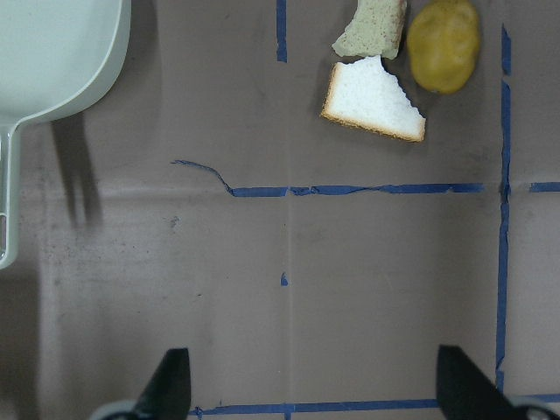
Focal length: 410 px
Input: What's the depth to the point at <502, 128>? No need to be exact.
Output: 43 cm
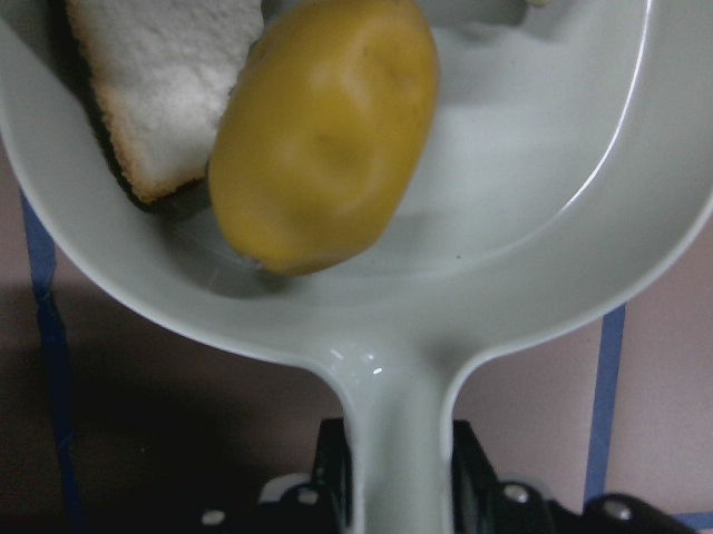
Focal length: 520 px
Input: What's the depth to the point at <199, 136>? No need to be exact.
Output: 17 cm
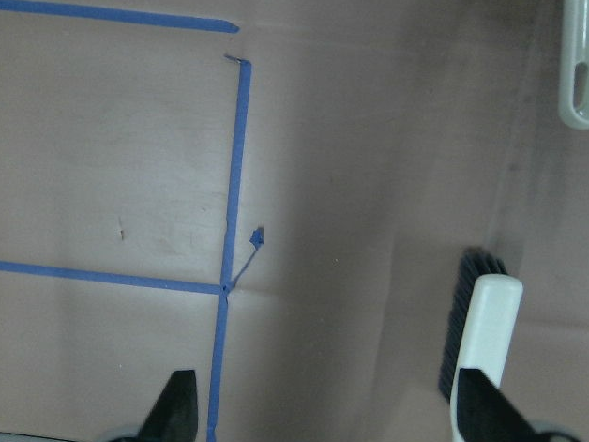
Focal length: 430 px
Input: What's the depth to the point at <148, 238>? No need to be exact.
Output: 41 cm
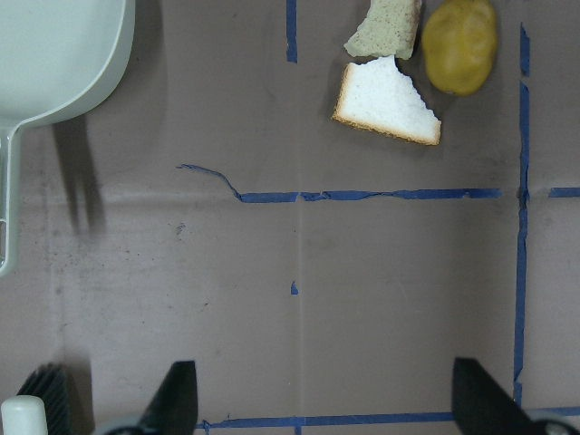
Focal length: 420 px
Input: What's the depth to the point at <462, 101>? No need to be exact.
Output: 43 cm
